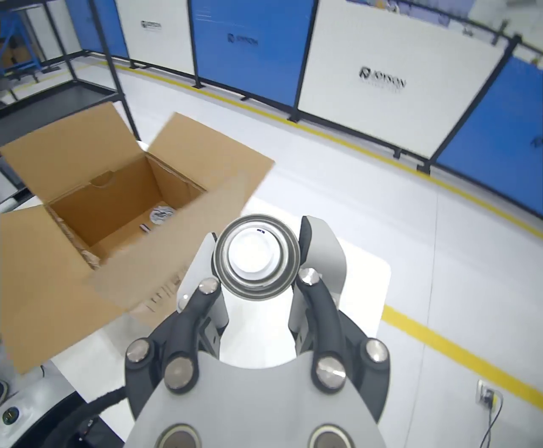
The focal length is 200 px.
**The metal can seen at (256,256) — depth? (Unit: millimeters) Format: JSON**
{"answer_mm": 90}

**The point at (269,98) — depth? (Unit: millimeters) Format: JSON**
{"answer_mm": 2460}

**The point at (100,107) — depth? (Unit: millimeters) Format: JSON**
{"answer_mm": 414}

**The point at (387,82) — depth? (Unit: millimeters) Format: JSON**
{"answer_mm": 1767}

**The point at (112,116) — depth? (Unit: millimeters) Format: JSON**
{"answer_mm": 431}

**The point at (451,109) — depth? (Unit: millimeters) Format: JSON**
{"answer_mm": 1624}

